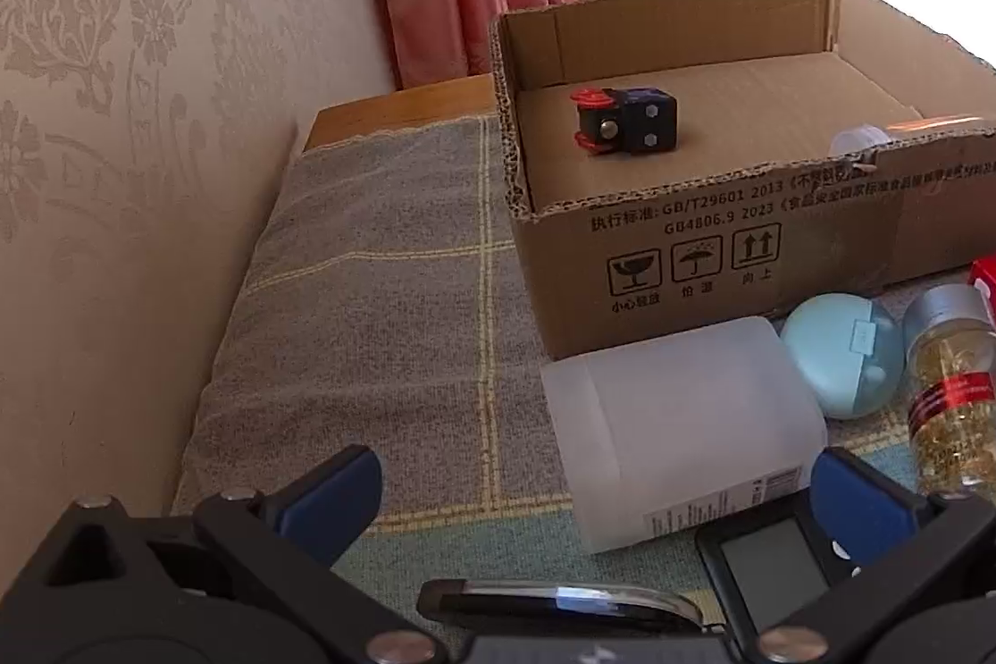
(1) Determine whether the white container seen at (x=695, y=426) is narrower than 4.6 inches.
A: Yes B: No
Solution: A
